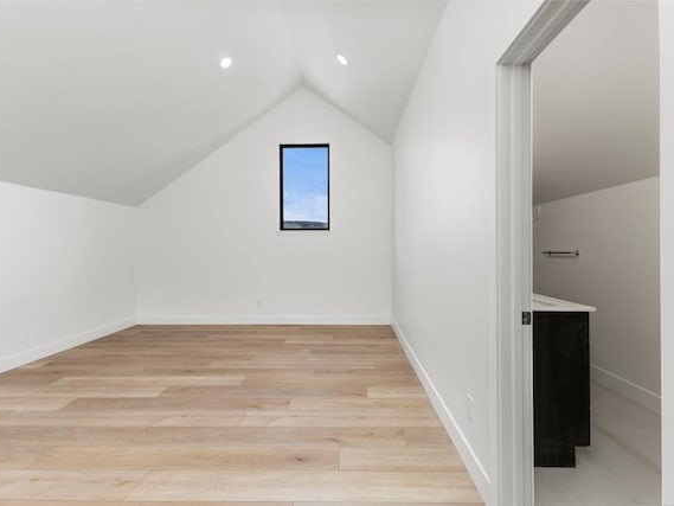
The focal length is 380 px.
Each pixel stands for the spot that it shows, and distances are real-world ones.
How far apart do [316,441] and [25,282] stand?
10.1ft

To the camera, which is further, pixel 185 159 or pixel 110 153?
pixel 185 159

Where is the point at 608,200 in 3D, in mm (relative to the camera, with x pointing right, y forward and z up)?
(1972, 2716, 378)

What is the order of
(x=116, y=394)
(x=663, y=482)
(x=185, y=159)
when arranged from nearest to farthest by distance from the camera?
(x=663, y=482) → (x=116, y=394) → (x=185, y=159)

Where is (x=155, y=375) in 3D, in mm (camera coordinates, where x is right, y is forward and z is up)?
(-1495, 3141, -1008)

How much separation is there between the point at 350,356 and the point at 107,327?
3028 mm

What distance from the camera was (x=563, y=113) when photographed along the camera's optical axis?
2306 mm

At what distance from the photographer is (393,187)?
4.85m

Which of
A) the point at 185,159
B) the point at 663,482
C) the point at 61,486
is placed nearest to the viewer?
the point at 663,482

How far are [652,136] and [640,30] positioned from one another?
0.68m

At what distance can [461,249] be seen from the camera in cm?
185

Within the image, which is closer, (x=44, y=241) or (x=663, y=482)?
(x=663, y=482)

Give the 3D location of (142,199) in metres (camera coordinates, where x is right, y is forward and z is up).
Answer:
(-2.58, 5.06, 0.71)

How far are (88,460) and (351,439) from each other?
1.31 metres

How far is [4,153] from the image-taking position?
2849 mm

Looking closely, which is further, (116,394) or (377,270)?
(377,270)

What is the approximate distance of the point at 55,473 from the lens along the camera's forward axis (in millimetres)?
1767

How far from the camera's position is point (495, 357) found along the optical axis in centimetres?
142

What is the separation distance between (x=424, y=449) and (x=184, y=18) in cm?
318

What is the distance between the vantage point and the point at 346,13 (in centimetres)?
271

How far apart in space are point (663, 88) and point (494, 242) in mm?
805

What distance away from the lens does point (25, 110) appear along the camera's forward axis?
260cm

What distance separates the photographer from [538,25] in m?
1.17
